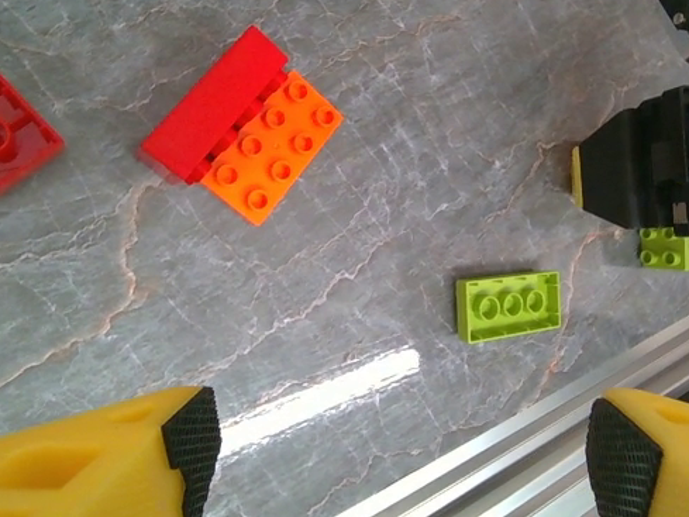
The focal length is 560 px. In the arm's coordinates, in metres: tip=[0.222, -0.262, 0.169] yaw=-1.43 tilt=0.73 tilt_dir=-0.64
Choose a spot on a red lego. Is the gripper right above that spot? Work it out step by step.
Red lego: at (3, 140)
Spot straight below the gripper: (205, 309)
Gap right in the picture ≈ -0.069 m
Gap up in the picture ≈ 0.064 m
Picture right, in the arm's axes = (cos(yaw), sin(yaw)) = (cos(-1.43), sin(-1.43)) = (0.140, -0.990)
Picture up, in the arm's axes = (-sin(yaw), cos(yaw)) = (0.990, 0.140)
Move = gap right · picture right + gap up · picture up = -0.069 · (0.140, -0.990) + 0.064 · (0.990, 0.140) = (0.054, 0.077) m
New position = tip + move = (0.222, -0.262) + (0.054, 0.077) = (0.276, -0.185) m
Distance to move = √(0.054² + 0.077²) = 0.094 m
Lined up (within 0.02 m)? 0.094 ≥ 0.02, so no
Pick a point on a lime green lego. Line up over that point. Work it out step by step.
Lime green lego: at (507, 306)
Spot straight below the gripper: (205, 309)
Gap right in the picture ≈ 0.155 m
Gap up in the picture ≈ -0.011 m
Picture right, in the arm's axes = (cos(yaw), sin(yaw)) = (cos(-1.43), sin(-1.43)) = (0.140, -0.990)
Picture up, in the arm's axes = (-sin(yaw), cos(yaw)) = (0.990, 0.140)
Move = gap right · picture right + gap up · picture up = 0.155 · (0.140, -0.990) + (-0.011) · (0.990, 0.140) = (0.011, -0.155) m
New position = tip + move = (0.222, -0.262) + (0.011, -0.155) = (0.233, -0.417) m
Distance to move = √(0.011² + (-0.155)²) = 0.155 m
Lined up already (within 0.02 m)? 0.155 ≥ 0.02, so no
